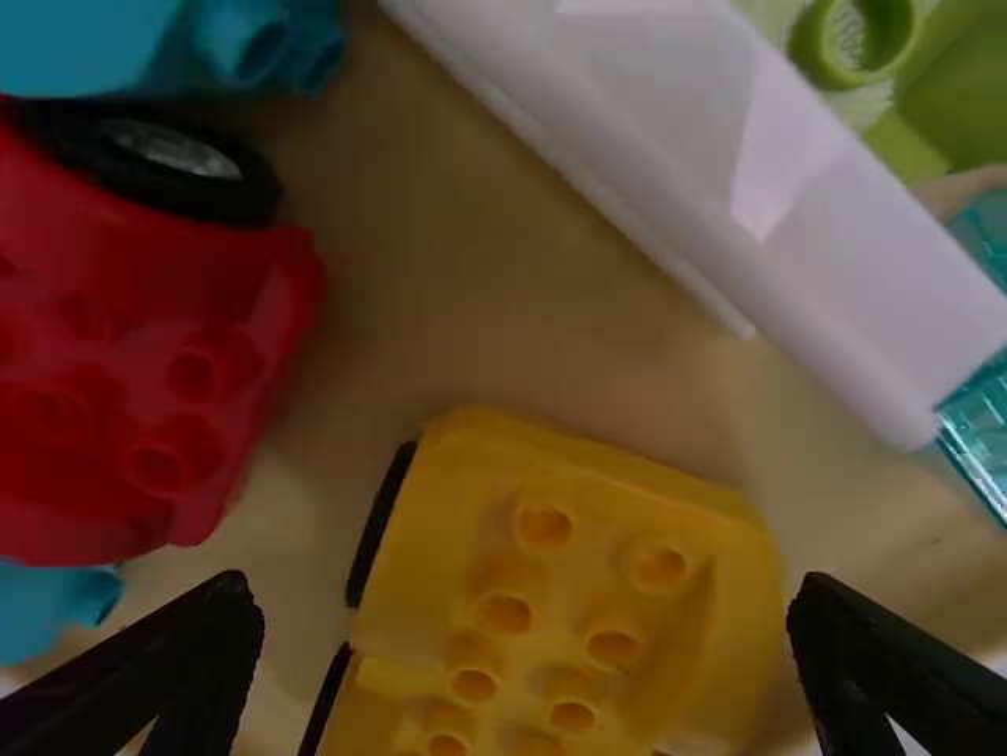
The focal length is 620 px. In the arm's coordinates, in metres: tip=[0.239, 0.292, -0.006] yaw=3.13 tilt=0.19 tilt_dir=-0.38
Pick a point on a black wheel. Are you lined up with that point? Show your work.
Black wheel: pixel (217, 191)
Where the gripper would land: (520, 607)
Error right in the picture ≈ -0.039 m
Error up in the picture ≈ 0.062 m
Picture right, in the arm's axes = (cos(yaw), sin(yaw)) = (cos(3.13), sin(3.13)) = (-1.000, 0.012)
Picture up, in the arm's axes = (-sin(yaw), cos(yaw)) = (-0.012, -1.000)
Move = error right · picture right + error up · picture up = -0.039 · (-1.000, 0.012) + 0.062 · (-0.012, -1.000) = (0.038, -0.062) m
Goal = tip + move = (0.239, 0.292) + (0.038, -0.062) = (0.277, 0.230) m
Distance to move = √(0.038² + (-0.062)²) = 0.073 m
Lined up (within 0.02 m)? 0.073 ≥ 0.02, so no
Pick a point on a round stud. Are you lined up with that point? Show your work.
Round stud: pixel (855, 38)
Where the gripper would land: (520, 607)
Error right in the picture ≈ 0.034 m
Error up in the picture ≈ 0.076 m
Picture right, in the arm's axes = (cos(yaw), sin(yaw)) = (cos(3.13), sin(3.13)) = (-1.000, 0.012)
Picture up, in the arm's axes = (-sin(yaw), cos(yaw)) = (-0.012, -1.000)
Move = error right · picture right + error up · picture up = 0.034 · (-1.000, 0.012) + 0.076 · (-0.012, -1.000) = (-0.035, -0.076) m
Goal = tip + move = (0.239, 0.292) + (-0.035, -0.076) = (0.204, 0.216) m
Distance to move = √((-0.035)² + (-0.076)²) = 0.084 m
Lined up (within 0.02 m)? 0.084 ≥ 0.02, so no
